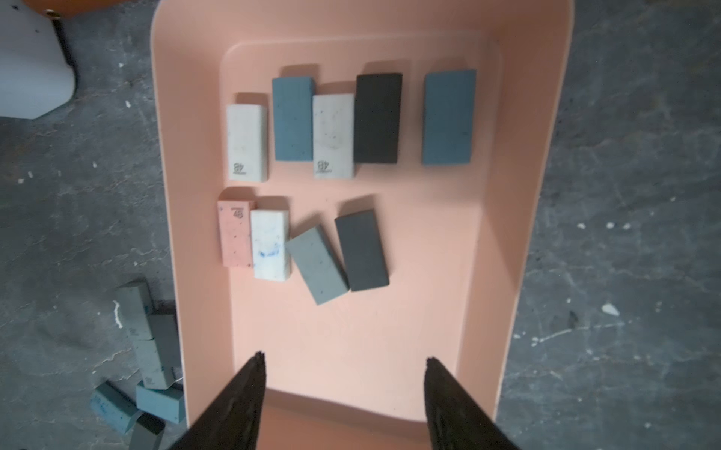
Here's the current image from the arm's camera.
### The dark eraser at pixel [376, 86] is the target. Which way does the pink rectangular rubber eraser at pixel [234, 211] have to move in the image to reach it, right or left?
right

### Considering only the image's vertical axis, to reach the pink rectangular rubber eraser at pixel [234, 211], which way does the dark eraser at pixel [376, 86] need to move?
down

